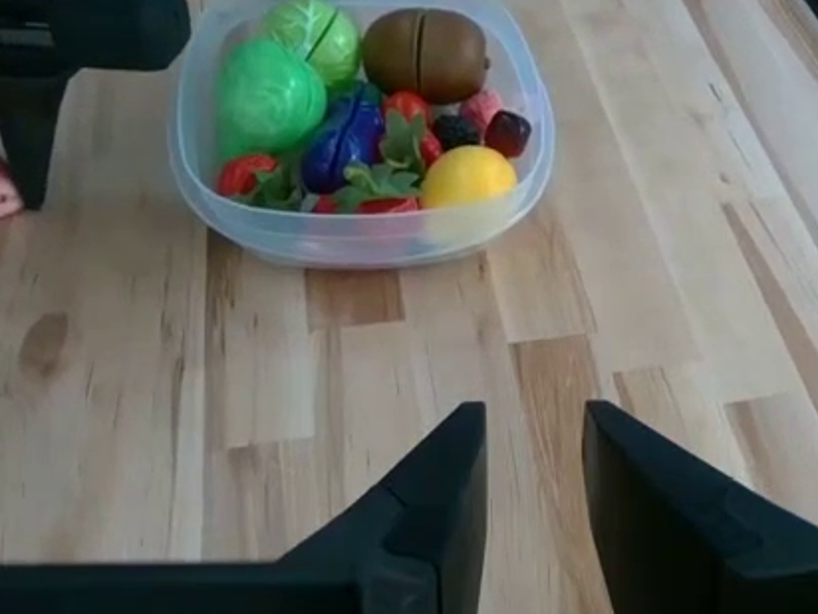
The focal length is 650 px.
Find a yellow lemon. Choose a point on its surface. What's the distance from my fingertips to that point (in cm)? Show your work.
Where the fingertips would meet: at (544, 430), depth ≈ 10.9 cm
Yellow lemon: at (473, 177), depth ≈ 28.2 cm
Forward = object depth − fingertip depth = 28.2 − 10.9 = 17.3 cm
Right of the fingertips ≈ -1.4 cm
Down from the fingertips ≈ -8.1 cm
Straight-line distance = √(forward² + right² + down²) = √(17.3² + (-1.4)² + (-8.1)²) = 19.2 cm
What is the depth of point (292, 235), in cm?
25.4
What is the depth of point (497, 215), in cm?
27.5
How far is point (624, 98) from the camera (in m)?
0.390
